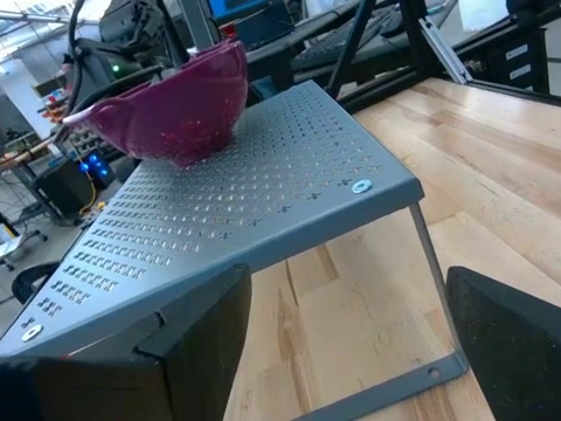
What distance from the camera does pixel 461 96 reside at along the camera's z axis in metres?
0.56

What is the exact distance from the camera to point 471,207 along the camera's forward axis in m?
0.35

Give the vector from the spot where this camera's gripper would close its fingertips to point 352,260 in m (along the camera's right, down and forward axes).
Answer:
(0.049, 0.028, 0.252)

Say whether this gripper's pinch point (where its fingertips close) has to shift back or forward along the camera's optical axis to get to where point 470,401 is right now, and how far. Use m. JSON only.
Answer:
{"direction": "forward", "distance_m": 0.099}

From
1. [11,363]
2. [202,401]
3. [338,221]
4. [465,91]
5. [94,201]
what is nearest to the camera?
[11,363]

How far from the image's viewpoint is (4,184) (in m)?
3.50

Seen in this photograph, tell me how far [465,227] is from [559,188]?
3.54 inches

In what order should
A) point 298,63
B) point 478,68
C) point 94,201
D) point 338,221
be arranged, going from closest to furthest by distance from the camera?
point 338,221 → point 478,68 → point 298,63 → point 94,201

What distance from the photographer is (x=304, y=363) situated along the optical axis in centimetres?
28.7

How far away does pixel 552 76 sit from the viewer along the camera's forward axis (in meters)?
0.74

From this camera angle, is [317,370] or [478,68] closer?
[317,370]

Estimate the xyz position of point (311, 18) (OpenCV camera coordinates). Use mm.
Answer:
(85, -517, 1016)

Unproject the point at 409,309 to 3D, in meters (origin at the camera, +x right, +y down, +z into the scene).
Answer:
(0.100, 0.076, 0.283)

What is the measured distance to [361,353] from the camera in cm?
27.1

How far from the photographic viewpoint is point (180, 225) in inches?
8.67

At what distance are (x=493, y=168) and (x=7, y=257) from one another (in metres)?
3.46

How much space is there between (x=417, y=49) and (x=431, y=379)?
655mm

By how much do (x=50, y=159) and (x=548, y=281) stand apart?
3.90m

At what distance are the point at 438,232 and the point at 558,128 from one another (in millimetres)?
208

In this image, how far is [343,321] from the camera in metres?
0.30

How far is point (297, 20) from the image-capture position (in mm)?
1116

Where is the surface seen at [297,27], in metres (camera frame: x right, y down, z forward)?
(0.048, -0.499, 1.035)

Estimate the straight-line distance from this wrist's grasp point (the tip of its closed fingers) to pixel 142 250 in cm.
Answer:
14.0

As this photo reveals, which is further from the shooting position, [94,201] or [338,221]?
[94,201]

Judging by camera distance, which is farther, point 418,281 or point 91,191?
point 91,191

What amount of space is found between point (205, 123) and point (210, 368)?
0.759 ft

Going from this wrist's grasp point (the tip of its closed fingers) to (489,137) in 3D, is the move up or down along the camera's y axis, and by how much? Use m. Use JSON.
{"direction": "up", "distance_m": 0.110}
